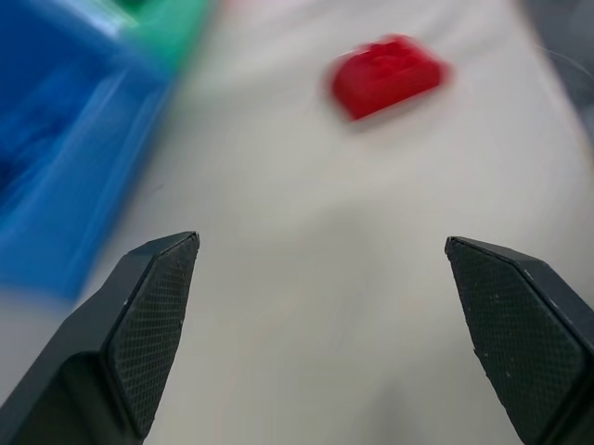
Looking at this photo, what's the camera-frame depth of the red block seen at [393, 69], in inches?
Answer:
7in.
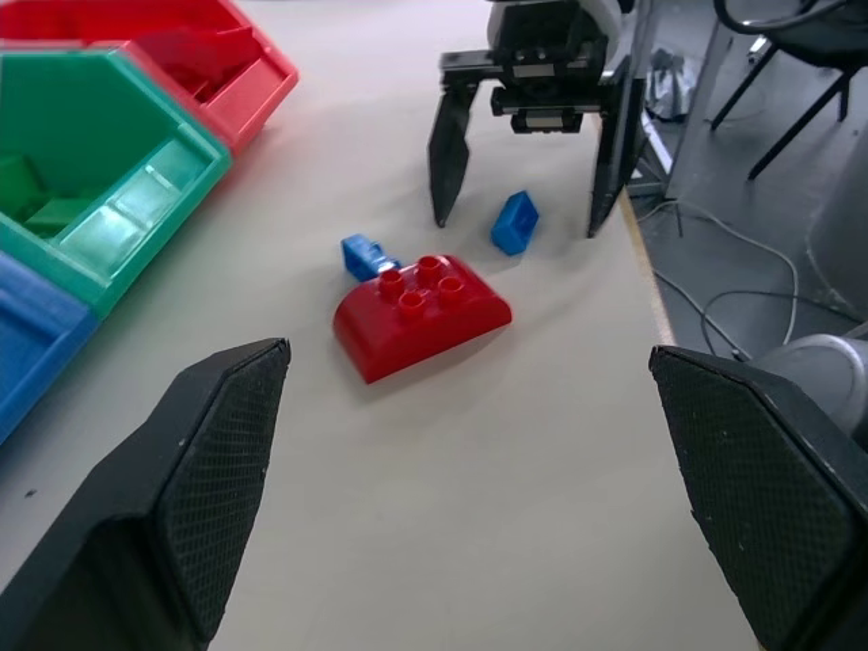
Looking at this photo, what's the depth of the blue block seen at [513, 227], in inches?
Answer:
10in.
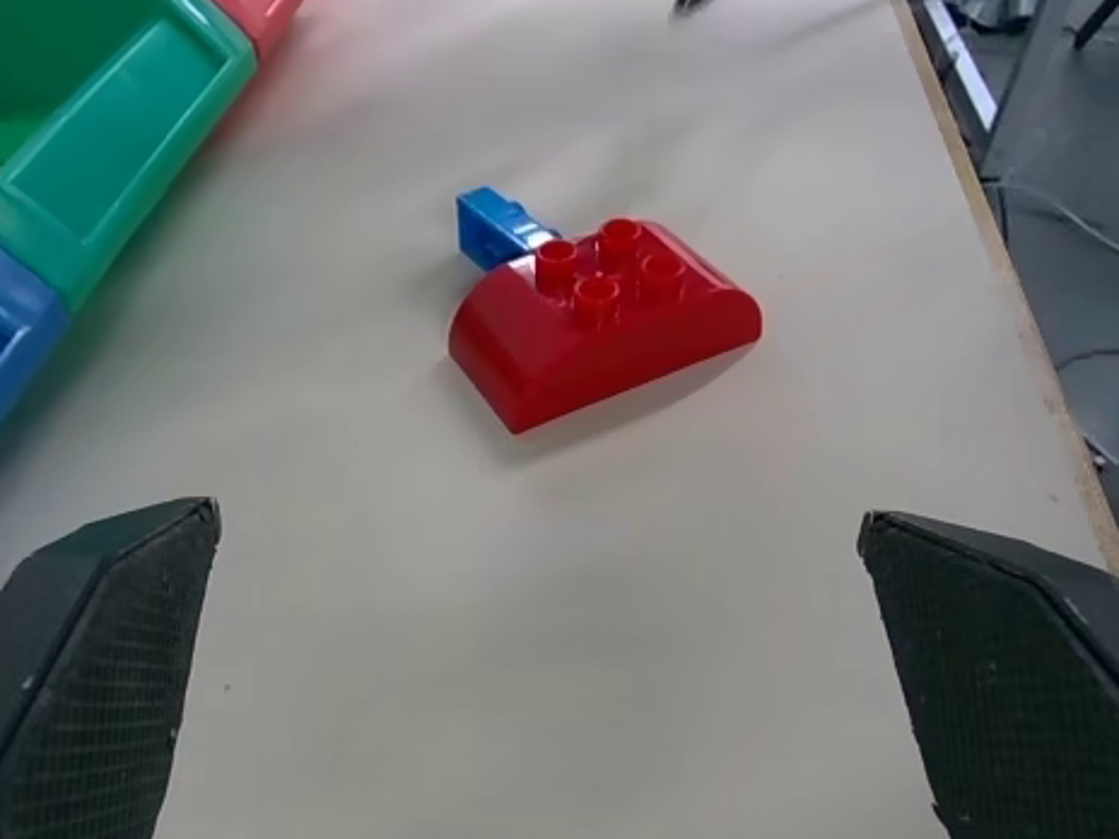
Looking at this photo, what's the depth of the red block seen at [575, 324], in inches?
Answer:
8in.
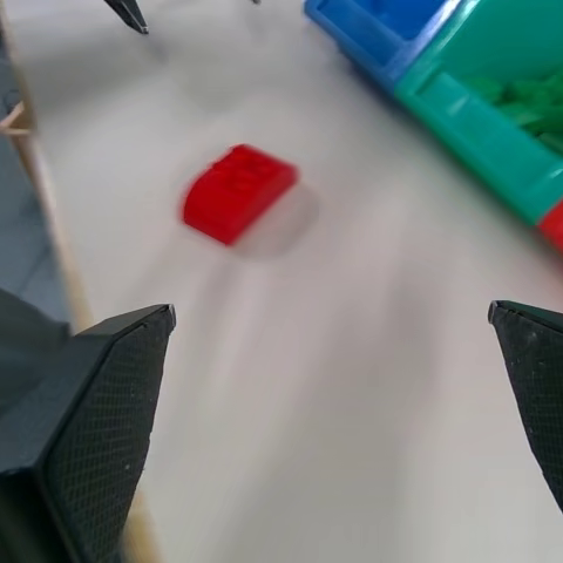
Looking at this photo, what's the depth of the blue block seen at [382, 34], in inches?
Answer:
11in.
